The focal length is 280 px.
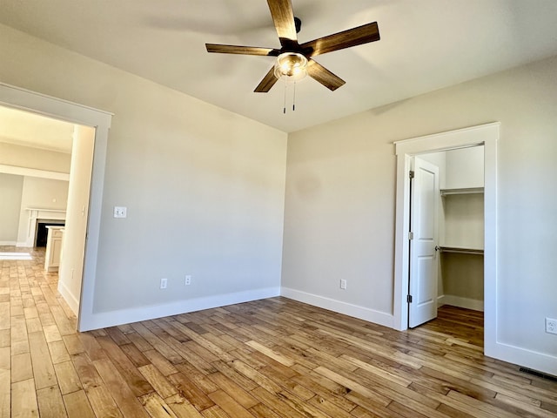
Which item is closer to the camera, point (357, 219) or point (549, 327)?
point (549, 327)

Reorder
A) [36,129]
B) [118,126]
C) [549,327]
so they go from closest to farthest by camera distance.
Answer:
[549,327] → [118,126] → [36,129]

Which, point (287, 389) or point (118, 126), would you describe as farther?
point (118, 126)

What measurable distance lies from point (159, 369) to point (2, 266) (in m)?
5.84

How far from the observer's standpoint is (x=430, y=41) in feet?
7.55

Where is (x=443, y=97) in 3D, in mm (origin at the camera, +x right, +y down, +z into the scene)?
(1790, -1204, 3053)

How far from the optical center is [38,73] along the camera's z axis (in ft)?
8.37

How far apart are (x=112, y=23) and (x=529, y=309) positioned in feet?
13.9

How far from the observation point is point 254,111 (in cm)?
393

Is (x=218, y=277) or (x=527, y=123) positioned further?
(x=218, y=277)

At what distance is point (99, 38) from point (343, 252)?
3512 mm

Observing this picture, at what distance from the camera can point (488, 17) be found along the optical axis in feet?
6.63

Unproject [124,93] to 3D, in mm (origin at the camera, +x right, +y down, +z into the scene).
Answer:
(-1663, -1248, 3045)

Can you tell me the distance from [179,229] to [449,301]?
4.30 meters

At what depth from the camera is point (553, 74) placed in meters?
2.43

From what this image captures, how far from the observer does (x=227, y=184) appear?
3971 mm

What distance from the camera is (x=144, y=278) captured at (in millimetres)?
3189

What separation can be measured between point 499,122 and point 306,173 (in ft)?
7.94

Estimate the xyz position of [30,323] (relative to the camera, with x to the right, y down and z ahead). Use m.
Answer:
(-2.55, 1.18, 2.90)

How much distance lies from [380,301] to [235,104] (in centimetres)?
311

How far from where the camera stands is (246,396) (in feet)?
6.03

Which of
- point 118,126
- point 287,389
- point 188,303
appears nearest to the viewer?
point 287,389

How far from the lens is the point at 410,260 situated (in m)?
3.32
